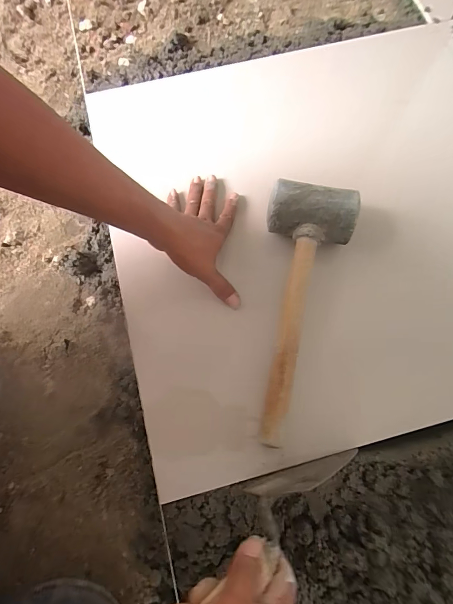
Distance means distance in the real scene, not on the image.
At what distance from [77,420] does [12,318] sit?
0.567 ft

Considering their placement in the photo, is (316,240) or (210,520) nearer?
(210,520)

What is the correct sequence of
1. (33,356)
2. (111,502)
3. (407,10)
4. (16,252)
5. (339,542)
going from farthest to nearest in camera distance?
(407,10) > (16,252) > (33,356) > (111,502) > (339,542)

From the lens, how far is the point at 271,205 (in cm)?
41.4

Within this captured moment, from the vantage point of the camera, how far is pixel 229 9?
26.31 inches

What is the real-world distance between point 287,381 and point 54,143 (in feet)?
1.018

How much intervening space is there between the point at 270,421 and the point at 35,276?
39.4 centimetres

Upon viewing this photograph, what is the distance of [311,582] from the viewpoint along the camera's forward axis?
330 mm

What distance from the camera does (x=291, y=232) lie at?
0.436 metres

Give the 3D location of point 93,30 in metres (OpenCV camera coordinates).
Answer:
(-0.247, -0.505, 0.642)

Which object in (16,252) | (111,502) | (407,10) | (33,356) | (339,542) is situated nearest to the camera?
(339,542)

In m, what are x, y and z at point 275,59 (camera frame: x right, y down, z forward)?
(0.081, -0.400, 0.567)

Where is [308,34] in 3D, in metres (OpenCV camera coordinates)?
(0.140, -0.455, 0.586)

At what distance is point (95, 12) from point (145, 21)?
0.100 meters

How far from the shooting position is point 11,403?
0.433 m

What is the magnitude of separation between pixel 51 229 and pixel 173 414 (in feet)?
1.560

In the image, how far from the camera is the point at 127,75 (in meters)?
0.571

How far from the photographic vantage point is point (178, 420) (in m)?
0.786

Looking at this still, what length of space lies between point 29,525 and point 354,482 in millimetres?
372

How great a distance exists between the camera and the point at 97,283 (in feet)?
1.656

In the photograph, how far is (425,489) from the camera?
383mm

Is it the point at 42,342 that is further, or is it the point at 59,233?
the point at 59,233

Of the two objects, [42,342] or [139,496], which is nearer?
[139,496]
